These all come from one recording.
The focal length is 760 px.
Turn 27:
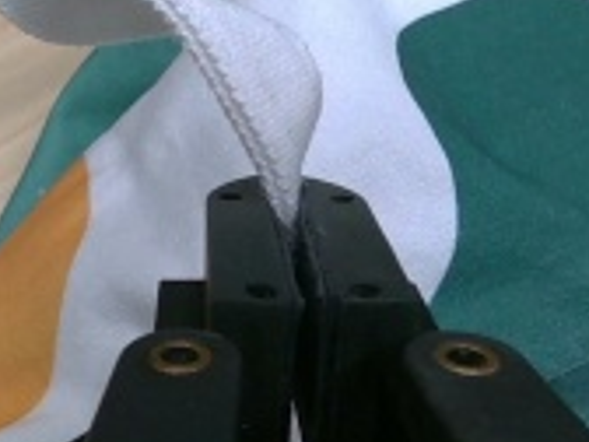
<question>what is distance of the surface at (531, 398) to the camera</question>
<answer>7.1 cm</answer>
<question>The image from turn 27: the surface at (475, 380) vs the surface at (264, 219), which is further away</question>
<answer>the surface at (264, 219)</answer>
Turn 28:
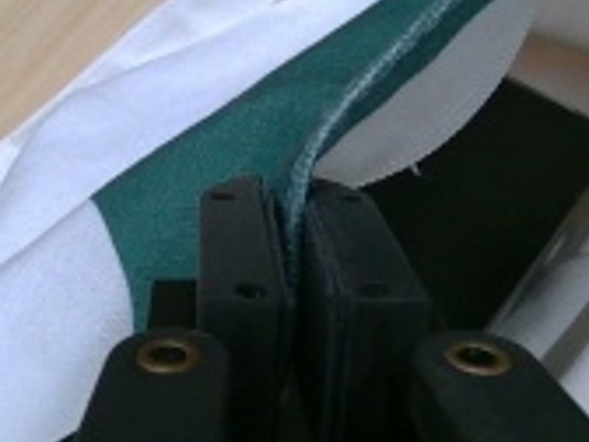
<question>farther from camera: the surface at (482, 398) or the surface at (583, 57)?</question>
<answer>the surface at (583, 57)</answer>
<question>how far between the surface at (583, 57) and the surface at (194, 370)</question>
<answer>22.3 cm</answer>
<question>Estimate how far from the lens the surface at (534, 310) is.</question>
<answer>23.0 cm</answer>
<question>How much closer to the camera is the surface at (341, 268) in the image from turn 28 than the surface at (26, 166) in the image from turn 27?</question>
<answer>15.6 cm</answer>
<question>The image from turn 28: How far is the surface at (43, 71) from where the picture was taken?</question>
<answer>30.4 cm</answer>
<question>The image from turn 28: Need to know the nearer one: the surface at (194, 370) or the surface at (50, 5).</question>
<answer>the surface at (194, 370)</answer>
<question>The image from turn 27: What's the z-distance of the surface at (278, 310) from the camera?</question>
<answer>8.3 cm</answer>
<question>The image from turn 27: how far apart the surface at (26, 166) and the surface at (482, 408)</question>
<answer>20.5 cm</answer>
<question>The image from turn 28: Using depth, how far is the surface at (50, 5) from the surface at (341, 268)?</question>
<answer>27.3 cm</answer>
